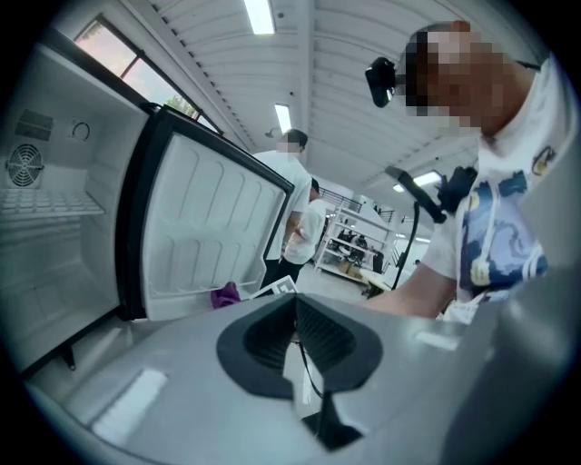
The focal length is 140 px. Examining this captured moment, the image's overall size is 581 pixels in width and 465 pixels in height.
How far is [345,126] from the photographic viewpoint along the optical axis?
1.744 m

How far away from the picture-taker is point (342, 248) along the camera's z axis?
356.4 cm

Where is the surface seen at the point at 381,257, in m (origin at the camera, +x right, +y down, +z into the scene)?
(2.085, 0.696, 2.836)

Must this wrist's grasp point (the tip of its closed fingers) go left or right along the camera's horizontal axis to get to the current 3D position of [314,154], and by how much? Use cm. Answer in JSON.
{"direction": "right", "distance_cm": 51.7}

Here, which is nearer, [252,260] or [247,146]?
[252,260]

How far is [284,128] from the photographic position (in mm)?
1844

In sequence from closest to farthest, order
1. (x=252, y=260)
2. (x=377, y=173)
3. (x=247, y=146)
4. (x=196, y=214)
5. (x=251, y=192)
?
(x=196, y=214) < (x=251, y=192) < (x=252, y=260) < (x=377, y=173) < (x=247, y=146)

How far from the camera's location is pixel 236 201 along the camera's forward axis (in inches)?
10.89

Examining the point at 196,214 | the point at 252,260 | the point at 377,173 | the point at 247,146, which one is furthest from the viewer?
the point at 247,146

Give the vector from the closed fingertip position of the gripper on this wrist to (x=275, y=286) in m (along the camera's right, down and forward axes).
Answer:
(-0.041, 0.064, 0.149)

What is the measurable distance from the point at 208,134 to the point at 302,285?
2.579 meters

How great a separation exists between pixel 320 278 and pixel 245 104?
3.784 meters

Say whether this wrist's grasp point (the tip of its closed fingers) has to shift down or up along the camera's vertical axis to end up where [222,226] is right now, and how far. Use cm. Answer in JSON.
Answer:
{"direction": "up", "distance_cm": 5.6}

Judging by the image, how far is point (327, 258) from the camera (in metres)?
3.660

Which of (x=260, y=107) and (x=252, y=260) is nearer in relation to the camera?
(x=252, y=260)

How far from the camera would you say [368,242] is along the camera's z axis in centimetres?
361.6

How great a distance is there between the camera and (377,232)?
3.543m

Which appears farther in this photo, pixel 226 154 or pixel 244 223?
pixel 244 223

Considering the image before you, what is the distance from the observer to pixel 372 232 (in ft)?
11.665

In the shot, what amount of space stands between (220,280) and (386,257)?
430.4 centimetres

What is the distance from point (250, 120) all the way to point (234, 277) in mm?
3181

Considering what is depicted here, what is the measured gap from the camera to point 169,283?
0.211 m

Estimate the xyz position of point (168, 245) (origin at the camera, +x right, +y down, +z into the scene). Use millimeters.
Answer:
(-219, 32, 194)

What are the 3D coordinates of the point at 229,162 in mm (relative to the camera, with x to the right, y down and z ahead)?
(-119, -125, 233)

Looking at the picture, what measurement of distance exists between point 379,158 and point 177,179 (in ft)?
9.463

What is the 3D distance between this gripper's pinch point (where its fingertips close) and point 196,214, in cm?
22.7

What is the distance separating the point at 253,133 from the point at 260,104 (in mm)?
1129
